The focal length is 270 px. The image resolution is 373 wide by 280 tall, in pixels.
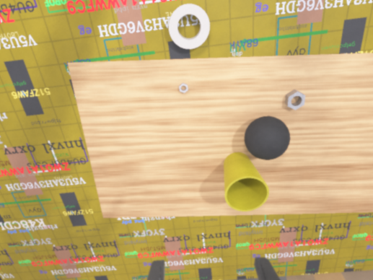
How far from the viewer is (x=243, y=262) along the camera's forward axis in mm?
607

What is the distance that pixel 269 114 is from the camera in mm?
446

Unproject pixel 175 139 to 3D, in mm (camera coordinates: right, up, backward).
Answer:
(-19, 0, -465)

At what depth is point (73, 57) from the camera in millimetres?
404

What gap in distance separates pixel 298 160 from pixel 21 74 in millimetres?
479

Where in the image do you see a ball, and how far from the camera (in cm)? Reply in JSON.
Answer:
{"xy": [267, 138], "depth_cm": 39.3}

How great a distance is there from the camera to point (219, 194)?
519 mm

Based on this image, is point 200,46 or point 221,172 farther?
point 221,172

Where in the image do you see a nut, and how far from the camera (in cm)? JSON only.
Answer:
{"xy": [183, 90], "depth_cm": 42.2}

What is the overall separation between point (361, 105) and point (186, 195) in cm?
33.5

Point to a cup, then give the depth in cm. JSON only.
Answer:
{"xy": [244, 188], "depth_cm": 45.9}

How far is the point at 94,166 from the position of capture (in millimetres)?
488

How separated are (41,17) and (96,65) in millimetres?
93

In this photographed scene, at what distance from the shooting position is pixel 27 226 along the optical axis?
55.4 centimetres

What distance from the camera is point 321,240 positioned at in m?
0.577

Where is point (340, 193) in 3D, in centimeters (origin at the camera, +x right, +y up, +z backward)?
(29.8, -10.4, -52.0)

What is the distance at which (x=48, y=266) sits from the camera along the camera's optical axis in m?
0.610

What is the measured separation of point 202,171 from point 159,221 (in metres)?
0.150
